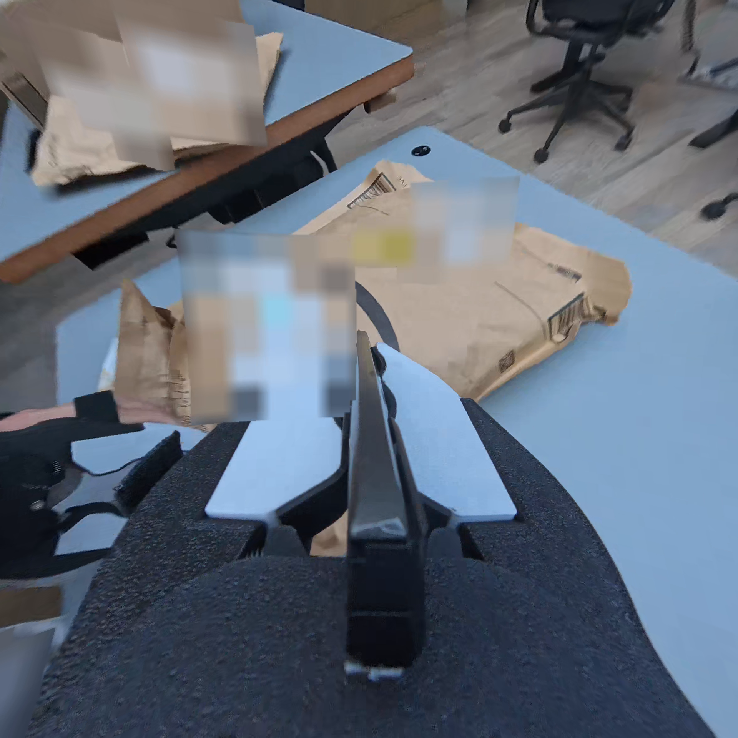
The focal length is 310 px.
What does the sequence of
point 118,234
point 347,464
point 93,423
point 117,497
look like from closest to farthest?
point 347,464 → point 117,497 → point 93,423 → point 118,234

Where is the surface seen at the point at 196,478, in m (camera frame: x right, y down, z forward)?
(-0.038, 0.024, 0.069)

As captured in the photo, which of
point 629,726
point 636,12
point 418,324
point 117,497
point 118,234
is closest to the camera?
point 629,726

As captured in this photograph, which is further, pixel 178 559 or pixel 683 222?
pixel 683 222

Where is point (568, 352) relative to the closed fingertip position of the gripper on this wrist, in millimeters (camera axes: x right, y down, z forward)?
(213, -7, 185)

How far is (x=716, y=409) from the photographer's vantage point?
27.5 centimetres

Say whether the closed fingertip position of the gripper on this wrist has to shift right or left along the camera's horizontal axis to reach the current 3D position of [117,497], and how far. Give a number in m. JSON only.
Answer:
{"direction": "left", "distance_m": 0.108}

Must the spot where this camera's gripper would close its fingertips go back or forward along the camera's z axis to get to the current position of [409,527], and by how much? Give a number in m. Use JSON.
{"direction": "back", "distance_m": 0.090}

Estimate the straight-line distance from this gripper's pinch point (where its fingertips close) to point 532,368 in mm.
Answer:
254

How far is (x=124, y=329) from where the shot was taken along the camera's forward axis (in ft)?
1.02

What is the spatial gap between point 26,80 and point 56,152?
22.1 cm

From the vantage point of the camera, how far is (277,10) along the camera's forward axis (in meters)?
0.84

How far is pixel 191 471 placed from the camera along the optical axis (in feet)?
0.23

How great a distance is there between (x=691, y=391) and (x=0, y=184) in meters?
1.12

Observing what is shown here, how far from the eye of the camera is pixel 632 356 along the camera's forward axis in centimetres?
31.3

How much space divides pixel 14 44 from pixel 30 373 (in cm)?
168.1

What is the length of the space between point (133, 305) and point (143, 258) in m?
2.06

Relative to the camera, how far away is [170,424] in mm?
260

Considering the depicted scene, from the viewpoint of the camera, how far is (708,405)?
278mm

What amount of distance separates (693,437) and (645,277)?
0.19 m

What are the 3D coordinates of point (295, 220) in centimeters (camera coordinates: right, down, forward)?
(-12.9, -25.9, 54.0)

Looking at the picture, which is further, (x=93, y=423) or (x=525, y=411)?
(x=525, y=411)

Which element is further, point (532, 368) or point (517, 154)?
point (517, 154)

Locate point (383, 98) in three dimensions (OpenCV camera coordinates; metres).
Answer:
(0.029, -0.540, 0.619)

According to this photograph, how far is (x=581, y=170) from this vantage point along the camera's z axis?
1610 millimetres

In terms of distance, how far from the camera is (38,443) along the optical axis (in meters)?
0.19

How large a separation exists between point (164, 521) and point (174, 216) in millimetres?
621
